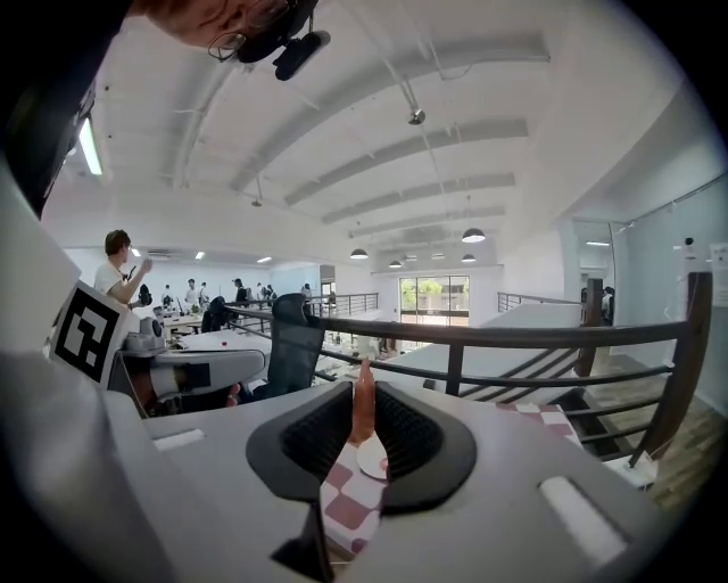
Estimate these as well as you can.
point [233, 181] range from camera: 2.7 metres.
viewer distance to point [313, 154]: 2.6 metres.
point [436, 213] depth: 4.8 metres.
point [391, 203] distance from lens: 4.2 metres.
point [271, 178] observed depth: 3.0 metres.
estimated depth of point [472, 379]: 0.6 metres.
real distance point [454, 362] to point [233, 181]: 4.6 metres.
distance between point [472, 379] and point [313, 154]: 3.8 metres.
